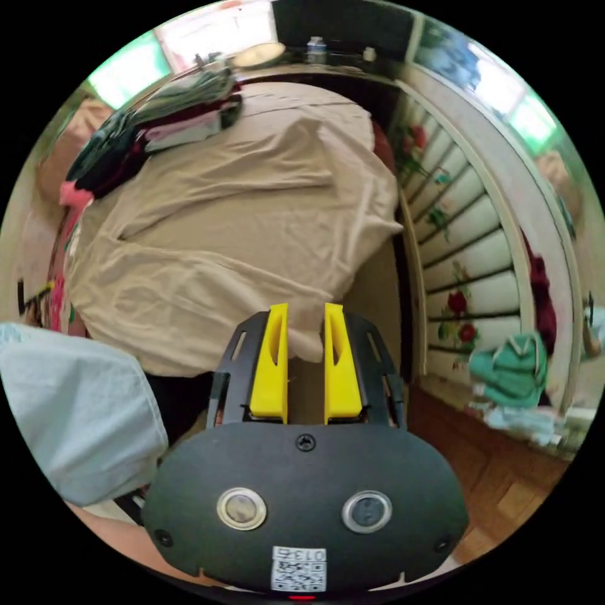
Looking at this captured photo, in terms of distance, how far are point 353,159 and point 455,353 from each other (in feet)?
2.425

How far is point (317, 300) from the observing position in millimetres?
296

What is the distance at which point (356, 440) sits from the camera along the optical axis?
0.043m

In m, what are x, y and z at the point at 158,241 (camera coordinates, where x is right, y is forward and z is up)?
(-0.344, 0.314, 0.154)

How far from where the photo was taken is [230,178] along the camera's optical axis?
1.032 ft

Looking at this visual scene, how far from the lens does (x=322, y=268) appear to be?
0.300m

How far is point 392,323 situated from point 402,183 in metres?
0.888

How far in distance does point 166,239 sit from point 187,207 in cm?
9.2

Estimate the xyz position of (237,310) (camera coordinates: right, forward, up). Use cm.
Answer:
(-11.7, 29.6, -0.7)

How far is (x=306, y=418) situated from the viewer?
984mm

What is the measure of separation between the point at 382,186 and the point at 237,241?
33.2 cm

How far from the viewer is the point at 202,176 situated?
308 mm

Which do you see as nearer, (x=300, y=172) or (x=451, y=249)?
(x=300, y=172)

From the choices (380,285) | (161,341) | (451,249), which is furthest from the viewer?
(380,285)

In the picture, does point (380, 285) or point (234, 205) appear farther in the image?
point (380, 285)

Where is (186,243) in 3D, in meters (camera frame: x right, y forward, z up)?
(-0.249, 0.311, 0.133)

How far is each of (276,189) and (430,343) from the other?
2.831ft

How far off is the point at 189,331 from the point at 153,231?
281mm

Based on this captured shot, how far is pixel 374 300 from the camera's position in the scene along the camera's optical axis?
1089 mm

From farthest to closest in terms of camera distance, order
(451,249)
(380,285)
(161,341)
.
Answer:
(380,285) → (451,249) → (161,341)

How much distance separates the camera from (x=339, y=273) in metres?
0.300

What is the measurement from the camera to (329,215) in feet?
1.016
